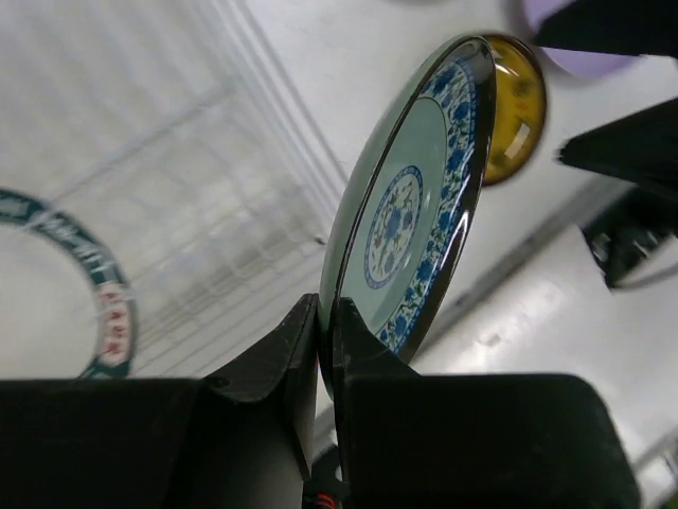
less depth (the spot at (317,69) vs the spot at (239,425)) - the spot at (239,425)
